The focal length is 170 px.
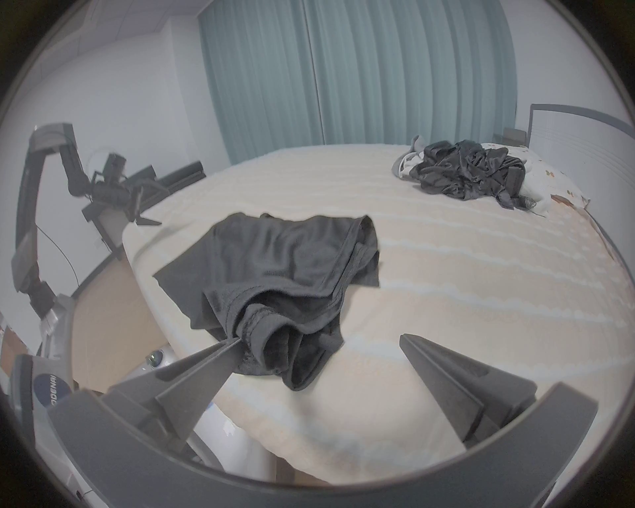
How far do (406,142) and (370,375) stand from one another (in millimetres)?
1682

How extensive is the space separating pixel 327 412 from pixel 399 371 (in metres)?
0.063

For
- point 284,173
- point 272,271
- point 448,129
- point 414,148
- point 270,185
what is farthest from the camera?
point 448,129

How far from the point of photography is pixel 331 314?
0.152 m

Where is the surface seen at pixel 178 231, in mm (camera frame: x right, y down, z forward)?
(-379, -62, 386)

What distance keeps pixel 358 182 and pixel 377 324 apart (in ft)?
1.288

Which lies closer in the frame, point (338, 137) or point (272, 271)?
point (272, 271)

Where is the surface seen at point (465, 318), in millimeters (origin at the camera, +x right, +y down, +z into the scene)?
(144, 62, 128)

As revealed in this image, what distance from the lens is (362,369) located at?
4.63 inches

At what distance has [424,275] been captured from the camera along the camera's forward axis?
178mm

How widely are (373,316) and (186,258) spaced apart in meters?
0.302

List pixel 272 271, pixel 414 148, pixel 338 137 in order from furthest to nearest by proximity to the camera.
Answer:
pixel 338 137 → pixel 414 148 → pixel 272 271

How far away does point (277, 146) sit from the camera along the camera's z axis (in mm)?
1791

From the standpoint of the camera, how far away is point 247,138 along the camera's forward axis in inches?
73.87

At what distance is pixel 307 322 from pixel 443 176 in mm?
421

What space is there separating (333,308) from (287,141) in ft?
6.787

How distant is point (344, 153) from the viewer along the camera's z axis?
0.810 meters

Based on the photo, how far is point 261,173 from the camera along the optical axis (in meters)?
0.711

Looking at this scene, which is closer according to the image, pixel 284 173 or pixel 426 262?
pixel 426 262

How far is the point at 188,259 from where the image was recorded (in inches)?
9.81

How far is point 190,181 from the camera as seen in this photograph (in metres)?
1.899

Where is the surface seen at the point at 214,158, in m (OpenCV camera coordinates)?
(-1.503, -1.401, 2.073)

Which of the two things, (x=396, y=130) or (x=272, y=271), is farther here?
(x=396, y=130)
